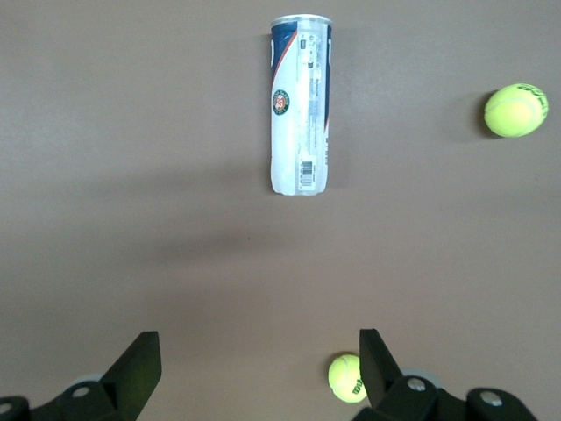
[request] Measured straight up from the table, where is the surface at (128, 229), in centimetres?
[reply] Roughly 0.0 cm.
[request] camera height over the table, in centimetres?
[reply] Roughly 48.9 cm.
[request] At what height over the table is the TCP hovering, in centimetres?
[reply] Roughly 34.5 cm.
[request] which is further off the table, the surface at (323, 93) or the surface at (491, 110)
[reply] The surface at (323, 93).
